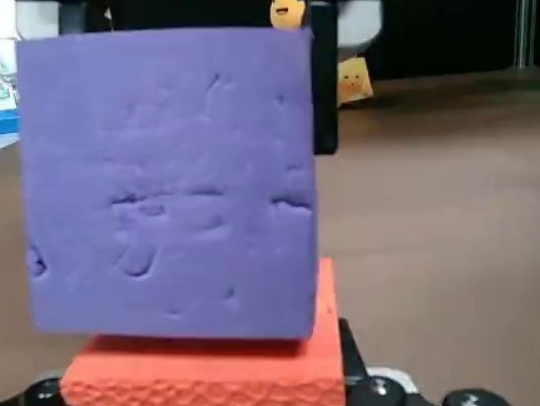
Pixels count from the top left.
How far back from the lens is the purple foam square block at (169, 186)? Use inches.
Depth: 3.5 in.
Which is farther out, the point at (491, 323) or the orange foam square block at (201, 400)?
I'd go with the point at (491, 323).
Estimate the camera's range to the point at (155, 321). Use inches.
I'd estimate 3.8 in.
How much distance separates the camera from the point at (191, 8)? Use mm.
1236 mm.
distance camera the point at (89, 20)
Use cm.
Estimated at 13.5 cm.
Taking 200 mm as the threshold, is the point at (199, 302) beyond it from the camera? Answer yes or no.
no
